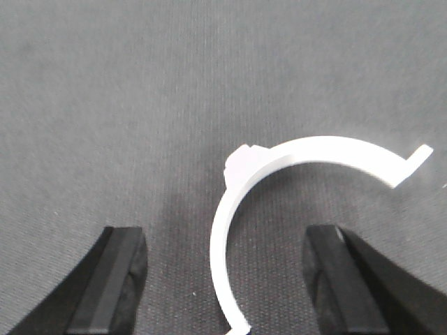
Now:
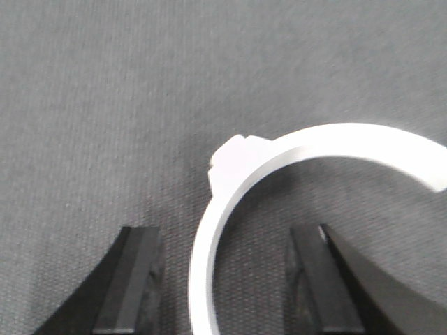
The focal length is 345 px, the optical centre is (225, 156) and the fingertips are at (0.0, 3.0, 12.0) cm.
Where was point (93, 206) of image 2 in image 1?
[137, 198]
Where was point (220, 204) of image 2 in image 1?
[230, 197]
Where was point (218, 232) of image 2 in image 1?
[230, 219]
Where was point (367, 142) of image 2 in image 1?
[340, 150]
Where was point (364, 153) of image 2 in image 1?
[339, 159]
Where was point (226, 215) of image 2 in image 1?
[235, 206]
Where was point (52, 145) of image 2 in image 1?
[105, 153]
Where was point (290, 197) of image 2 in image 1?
[284, 191]
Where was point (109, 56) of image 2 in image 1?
[147, 86]
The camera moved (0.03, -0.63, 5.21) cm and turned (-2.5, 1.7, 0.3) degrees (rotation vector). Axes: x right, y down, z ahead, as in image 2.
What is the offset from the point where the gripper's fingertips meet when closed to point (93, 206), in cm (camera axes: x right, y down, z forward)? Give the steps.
Same point in image 1: (137, 198)
Lens distortion: small
With the camera's turn undone = (137, 198) rotated by (2.5, -1.7, -0.3) degrees = (127, 184)
Disparity in x = 127 − 93 = 34 px
Pixels from centre = 127 − 225 = -98 px
Depth = (focal length × move right − pixels from centre × move ahead) ÷ disparity = (345 × 0.03 − (-98) × 5.21) ÷ 34 = (10.35 − (-510.58)) ÷ 34 = 520.93 ÷ 34 = 15.3 cm
Right of the camera = (x − centre x) × depth ÷ focal length = (93 − 225) × 15.3 ÷ 345 = -5.9 cm
Down from the camera = (y − centre y) × depth ÷ focal length = (206 − 156) × 15.3 ÷ 345 = 2.2 cm
From the fingertips = (right, down, depth) − fingertips = (-5.9, 2.2, 15.3) − (0.0, 3.0, 12.0) = (-5.9, -0.8, 3.3) cm
Between the fingers? no
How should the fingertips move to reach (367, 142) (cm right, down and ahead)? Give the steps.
Same point in image 1: (340, 150)
Lens distortion: small
With the camera's turn undone = (340, 150) rotated by (2.5, -1.7, -0.3) degrees = (329, 134)
Disparity in x = 329 − 367 = -38 px
Pixels from centre = 329 − 225 = 104 px
Depth = (focal length × move right − pixels from centre × move ahead) ÷ disparity = (345 × 0.03 − 104 × 5.21) ÷ (-38) = (10.35 − 541.84) ÷ (-38) = -531.49 ÷ (-38) = 14.0 cm
Right of the camera = (x − centre x) × depth ÷ focal length = (367 − 225) × 14.0 ÷ 345 = 5.8 cm
Down from the camera = (y − centre y) × depth ÷ focal length = (142 − 156) × 14.0 ÷ 345 = -0.6 cm
From the fingertips = (right, down, depth) − fingertips = (5.8, -0.6, 14.0) − (0.0, 3.0, 12.0) = (5.8, -3.6, 2.0) cm
Between the fingers? no
